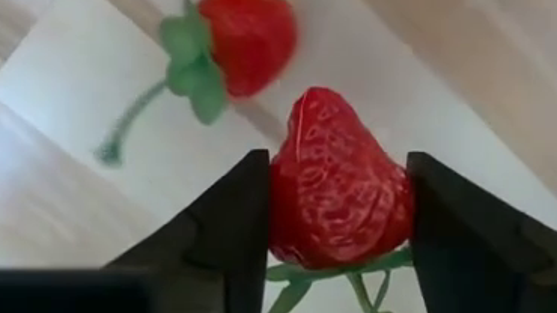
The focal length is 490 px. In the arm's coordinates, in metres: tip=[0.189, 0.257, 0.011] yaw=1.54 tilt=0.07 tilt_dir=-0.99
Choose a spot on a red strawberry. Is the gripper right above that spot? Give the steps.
Red strawberry: pixel (340, 223)
Where the gripper would land: (340, 171)
Offset right in the picture ~ -0.001 m
Offset up in the picture ~ 0.003 m
Picture right, in the arm's axes = (cos(yaw), sin(yaw)) = (cos(1.54), sin(1.54)) = (0.031, 1.000)
Picture up, in the arm's axes = (-sin(yaw), cos(yaw)) = (-1.000, 0.031)
Move = offset right * picture right + offset up * picture up = -0.001 * (0.031, 1.000) + 0.003 * (-1.000, 0.031) = (-0.003, -0.001) m
New position = tip + move = (0.189, 0.257) + (-0.003, -0.001) = (0.186, 0.256) m
Distance to move = sqrt((-0.003)**2 + (-0.001)**2) = 0.003 m
Lined up (within 0.02 m)? 0.003 < 0.02, so yes
